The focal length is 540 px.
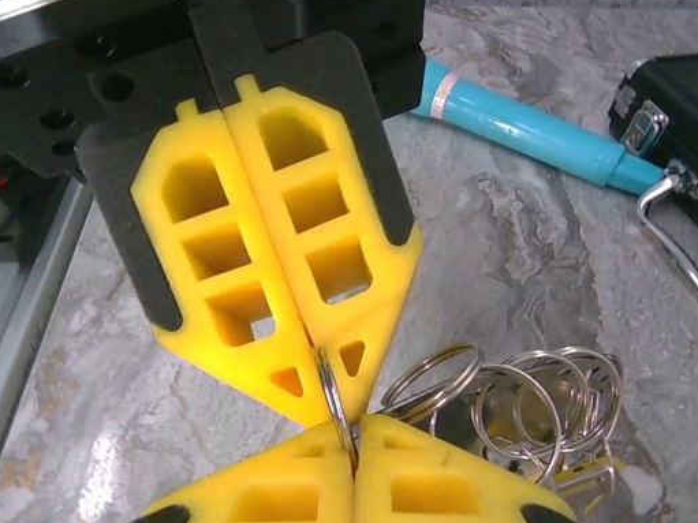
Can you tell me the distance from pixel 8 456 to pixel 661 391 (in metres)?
0.321

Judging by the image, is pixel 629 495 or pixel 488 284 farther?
pixel 488 284

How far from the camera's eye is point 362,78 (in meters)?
0.094

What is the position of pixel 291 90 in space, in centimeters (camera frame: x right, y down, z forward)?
(-1.0, -3.0, 9.3)

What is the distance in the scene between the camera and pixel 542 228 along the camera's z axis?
1.172ft

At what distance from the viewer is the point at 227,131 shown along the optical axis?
9.3 centimetres

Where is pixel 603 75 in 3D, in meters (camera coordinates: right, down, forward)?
(0.242, -0.177, 0.500)

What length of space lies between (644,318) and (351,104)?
0.283m

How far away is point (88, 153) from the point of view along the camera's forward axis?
0.092m

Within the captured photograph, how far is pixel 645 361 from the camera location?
29.1 centimetres

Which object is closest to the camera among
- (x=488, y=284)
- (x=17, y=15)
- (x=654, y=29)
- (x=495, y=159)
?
(x=17, y=15)

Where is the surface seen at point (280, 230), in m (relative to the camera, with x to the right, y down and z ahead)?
(-0.012, -0.006, 0.093)

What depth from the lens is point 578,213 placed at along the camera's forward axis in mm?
368

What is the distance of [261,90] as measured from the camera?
0.093 metres

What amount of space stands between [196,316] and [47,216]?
0.301 metres

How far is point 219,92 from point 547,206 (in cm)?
32.3

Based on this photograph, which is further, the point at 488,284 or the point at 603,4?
the point at 603,4

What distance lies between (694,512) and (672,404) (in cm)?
5.3

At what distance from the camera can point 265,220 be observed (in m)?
0.093

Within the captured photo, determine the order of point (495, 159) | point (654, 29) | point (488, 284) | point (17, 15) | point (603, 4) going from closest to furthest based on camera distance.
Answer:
point (17, 15)
point (488, 284)
point (495, 159)
point (654, 29)
point (603, 4)

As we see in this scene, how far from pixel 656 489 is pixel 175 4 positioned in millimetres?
275

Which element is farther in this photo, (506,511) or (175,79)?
(175,79)

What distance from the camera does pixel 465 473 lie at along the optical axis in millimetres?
72
